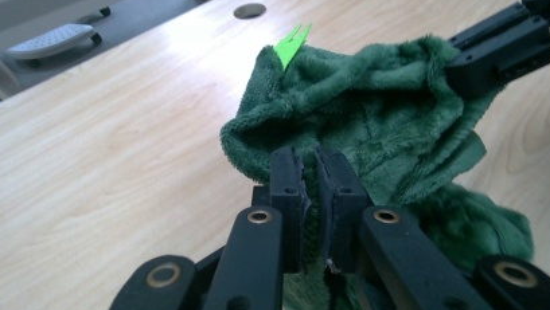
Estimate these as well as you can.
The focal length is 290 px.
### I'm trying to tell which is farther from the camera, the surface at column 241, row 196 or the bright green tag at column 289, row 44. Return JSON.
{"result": "surface at column 241, row 196"}

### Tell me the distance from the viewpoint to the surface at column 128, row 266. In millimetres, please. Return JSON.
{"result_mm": 213}

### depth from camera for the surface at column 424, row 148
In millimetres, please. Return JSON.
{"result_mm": 117}

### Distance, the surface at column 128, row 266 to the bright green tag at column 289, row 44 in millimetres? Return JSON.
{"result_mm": 191}

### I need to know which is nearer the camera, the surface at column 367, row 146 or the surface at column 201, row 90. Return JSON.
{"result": "surface at column 367, row 146"}

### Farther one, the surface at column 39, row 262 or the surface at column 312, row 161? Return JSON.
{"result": "surface at column 39, row 262"}

